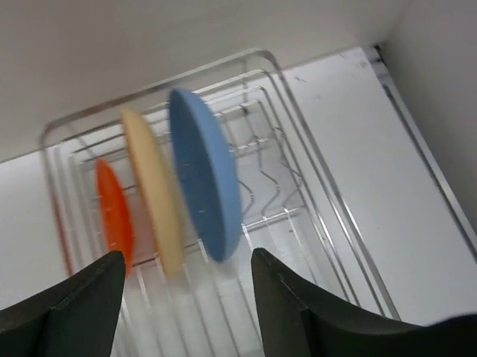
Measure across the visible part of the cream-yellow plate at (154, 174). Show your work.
Physical size ≈ 15.6 cm
Edges: (135, 111), (182, 269)
Size in pixels = √((182 − 135)² + (269 − 111)²) = 165 px
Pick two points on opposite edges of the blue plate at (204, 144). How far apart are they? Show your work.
Physical size ≈ 16.3 cm
Edges: (180, 89), (232, 252)
Size in pixels = √((232 − 180)² + (252 − 89)²) = 171 px
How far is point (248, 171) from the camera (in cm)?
49.4
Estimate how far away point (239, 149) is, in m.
0.504
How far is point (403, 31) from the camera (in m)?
0.503
